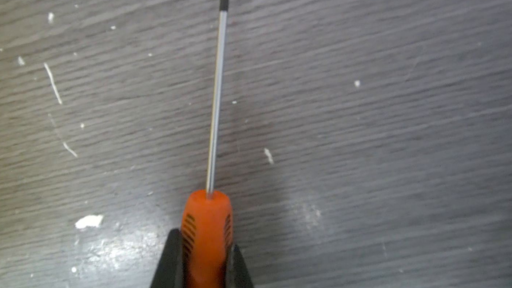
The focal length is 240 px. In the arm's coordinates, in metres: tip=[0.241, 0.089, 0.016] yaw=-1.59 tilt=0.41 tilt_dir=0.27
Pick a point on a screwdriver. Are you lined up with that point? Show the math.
Screwdriver: pixel (198, 256)
Where the gripper would land: (217, 252)
Offset right in the picture ≈ -0.004 m
Offset up in the picture ≈ 0.010 m
Picture right, in the arm's axes = (cos(yaw), sin(yaw)) = (cos(-1.59), sin(-1.59)) = (-0.019, -1.000)
Picture up, in the arm's axes = (-sin(yaw), cos(yaw)) = (1.000, -0.019)
Move = offset right × picture right + offset up × picture up = -0.004 × (-0.019, -1.000) + 0.010 × (1.000, -0.019) = (0.010, 0.004) m
Target = tip + move = (0.241, 0.089) + (0.010, 0.004) = (0.251, 0.093) m
Length of the move = √(0.010² + 0.004²) = 0.011 m
Lined up (within 0.02 m)? 0.011 < 0.02, so yes
